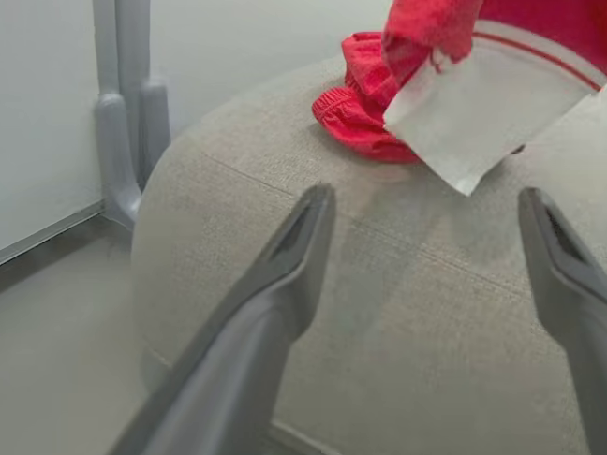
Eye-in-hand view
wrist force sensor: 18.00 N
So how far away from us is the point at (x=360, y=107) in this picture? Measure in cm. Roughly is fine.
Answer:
About 35cm from the camera.
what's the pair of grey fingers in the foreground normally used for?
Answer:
They are used to grip and pick up objects.
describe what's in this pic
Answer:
Two grey gripper fingers reach over a rounded grey-beige padded surface with a bunched red and white fabric item on it, with a pale wall or panel and grey upright bars behind.
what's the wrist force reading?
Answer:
18.00 N
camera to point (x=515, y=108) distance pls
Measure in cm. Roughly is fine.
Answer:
Estimated at 25cm.
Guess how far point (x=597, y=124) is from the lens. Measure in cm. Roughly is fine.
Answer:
It's 46cm away.
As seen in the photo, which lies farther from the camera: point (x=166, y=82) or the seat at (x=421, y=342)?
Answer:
Point (x=166, y=82) is the farther one.
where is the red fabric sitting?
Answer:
The red fabric is on top of the rounded grey-beige padded surface.
